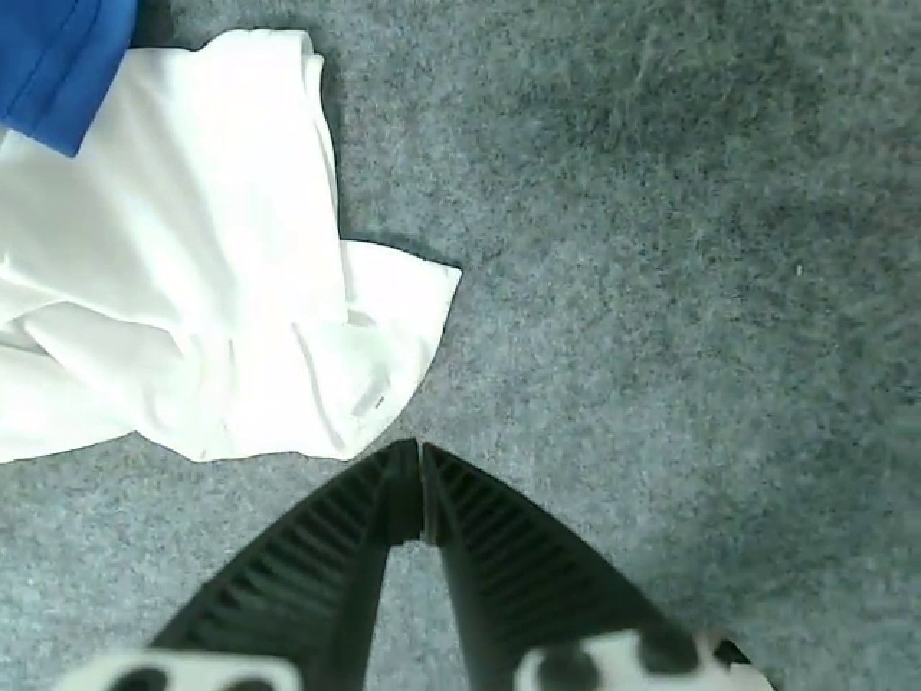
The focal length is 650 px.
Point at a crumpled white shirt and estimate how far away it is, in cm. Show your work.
Location: (174, 288)
Edges: (227, 32), (230, 458)
Size in the image = √((230 − 227)² + (458 − 32)²) = 426 px
Real size ≈ 14.0 cm
Depth = focal length × real size ÷ size in the image = 650 × 14.0 ÷ 426 = 21.4 cm
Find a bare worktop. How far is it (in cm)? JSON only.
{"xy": [691, 288], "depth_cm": 21.7}
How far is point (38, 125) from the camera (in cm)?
16.0
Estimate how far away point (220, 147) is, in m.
0.201
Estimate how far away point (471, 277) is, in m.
0.220
